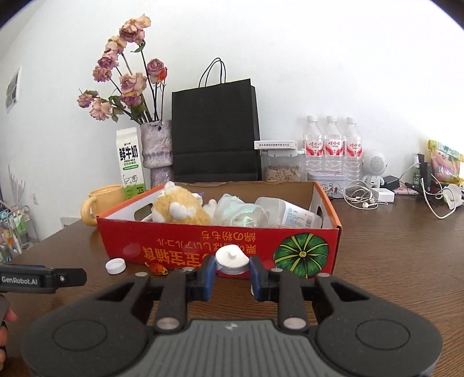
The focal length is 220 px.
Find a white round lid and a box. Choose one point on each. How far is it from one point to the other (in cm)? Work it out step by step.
White round lid: pixel (232, 261), depth ~ 12.9 cm
Box: pixel (306, 251), depth ~ 20.9 cm
Gap across the image ~ 7.7 cm
Depth gap = 20.9 - 12.9 = 8.0 cm
Total distance = sqrt(gap across the image**2 + depth gap**2) = sqrt(7.7**2 + 8.0**2) = 11.1 cm
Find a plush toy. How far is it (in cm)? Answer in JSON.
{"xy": [177, 206], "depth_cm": 23.7}
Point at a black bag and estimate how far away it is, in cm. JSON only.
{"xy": [215, 121], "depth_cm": 56.2}
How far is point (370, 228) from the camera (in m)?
0.339
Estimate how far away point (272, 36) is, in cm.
52.8
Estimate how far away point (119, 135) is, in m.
0.583
